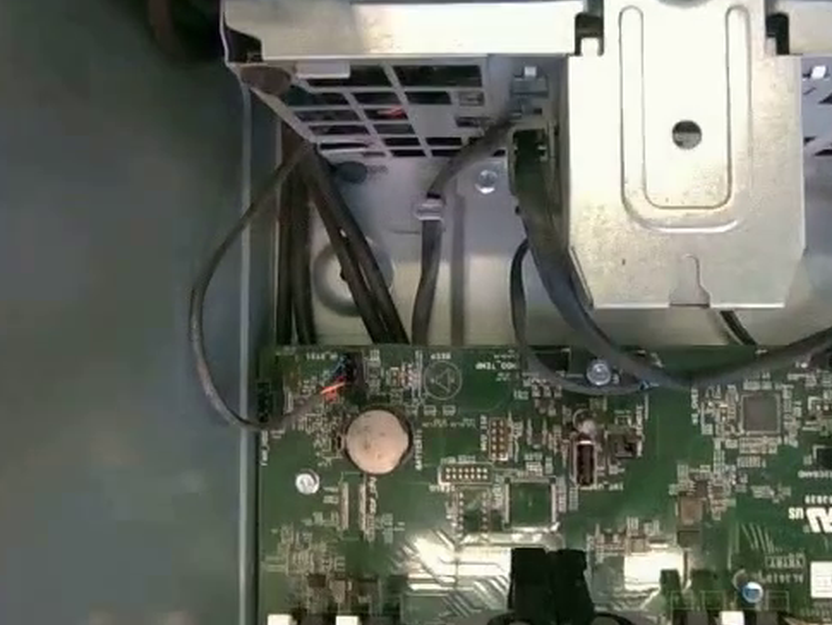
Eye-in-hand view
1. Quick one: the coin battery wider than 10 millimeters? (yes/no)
yes
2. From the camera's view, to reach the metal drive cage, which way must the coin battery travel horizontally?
right
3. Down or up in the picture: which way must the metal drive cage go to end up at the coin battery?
down
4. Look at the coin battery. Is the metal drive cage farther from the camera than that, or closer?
closer
